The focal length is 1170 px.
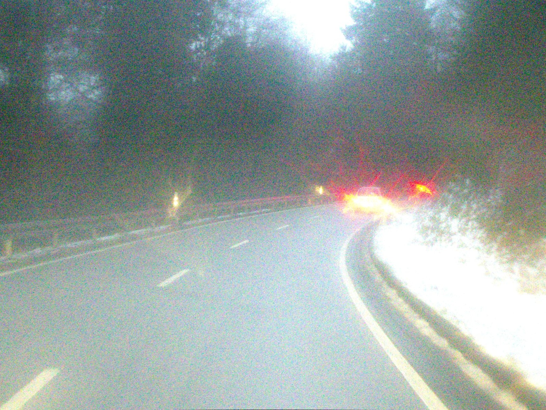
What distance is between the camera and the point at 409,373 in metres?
9.93

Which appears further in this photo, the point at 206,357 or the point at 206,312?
the point at 206,312

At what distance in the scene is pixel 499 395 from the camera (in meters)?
9.07

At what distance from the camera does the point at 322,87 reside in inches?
2967

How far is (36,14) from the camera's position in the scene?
150ft

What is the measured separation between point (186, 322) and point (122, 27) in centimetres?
3510

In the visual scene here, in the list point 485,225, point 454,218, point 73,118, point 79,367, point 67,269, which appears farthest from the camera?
point 73,118

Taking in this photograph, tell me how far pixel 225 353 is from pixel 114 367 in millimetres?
1404

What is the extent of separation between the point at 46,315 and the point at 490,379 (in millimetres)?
5689

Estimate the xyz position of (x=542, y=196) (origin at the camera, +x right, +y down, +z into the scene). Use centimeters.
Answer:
(478, -14, 2075)

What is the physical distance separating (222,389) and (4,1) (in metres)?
38.6

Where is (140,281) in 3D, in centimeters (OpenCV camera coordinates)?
(-212, 120, 1861)

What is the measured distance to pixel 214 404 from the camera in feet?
27.2

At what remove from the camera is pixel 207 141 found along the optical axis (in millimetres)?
71306

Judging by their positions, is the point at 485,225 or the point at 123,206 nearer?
the point at 485,225

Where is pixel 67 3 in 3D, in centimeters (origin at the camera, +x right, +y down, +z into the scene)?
(-788, -768, 4477)

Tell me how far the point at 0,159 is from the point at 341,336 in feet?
102

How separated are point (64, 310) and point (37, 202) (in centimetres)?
2807

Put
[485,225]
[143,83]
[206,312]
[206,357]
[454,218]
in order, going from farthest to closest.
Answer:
[143,83], [454,218], [485,225], [206,312], [206,357]

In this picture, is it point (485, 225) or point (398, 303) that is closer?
point (398, 303)

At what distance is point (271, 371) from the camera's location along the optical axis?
9.63 metres

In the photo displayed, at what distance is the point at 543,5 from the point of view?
27.9 meters

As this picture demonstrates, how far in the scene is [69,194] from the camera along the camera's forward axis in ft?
148
